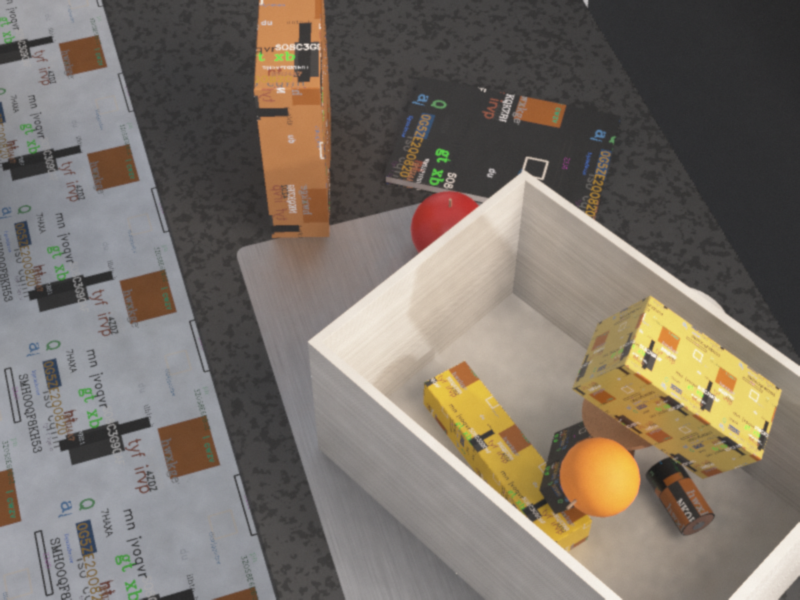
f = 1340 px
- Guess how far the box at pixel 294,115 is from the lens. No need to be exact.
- about 4 feet
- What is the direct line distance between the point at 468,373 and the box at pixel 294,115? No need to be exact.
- about 1 foot
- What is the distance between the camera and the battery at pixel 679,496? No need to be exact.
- about 4 feet
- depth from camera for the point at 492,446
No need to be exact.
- about 4 feet
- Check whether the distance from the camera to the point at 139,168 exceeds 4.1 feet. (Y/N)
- Y
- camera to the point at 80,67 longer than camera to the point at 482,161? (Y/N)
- Y
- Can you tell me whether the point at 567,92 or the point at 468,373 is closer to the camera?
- the point at 468,373
